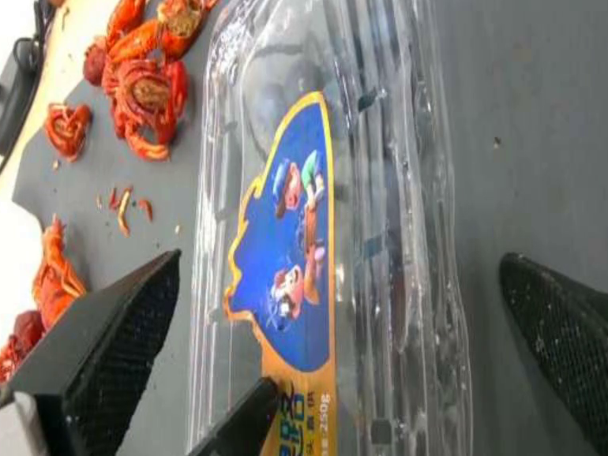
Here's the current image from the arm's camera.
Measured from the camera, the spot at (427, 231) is 13cm away.
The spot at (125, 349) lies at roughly 9cm from the camera.
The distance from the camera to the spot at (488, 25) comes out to 14cm.
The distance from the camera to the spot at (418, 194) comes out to 14cm.
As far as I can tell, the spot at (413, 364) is 13cm from the camera.
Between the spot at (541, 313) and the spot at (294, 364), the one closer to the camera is the spot at (541, 313).
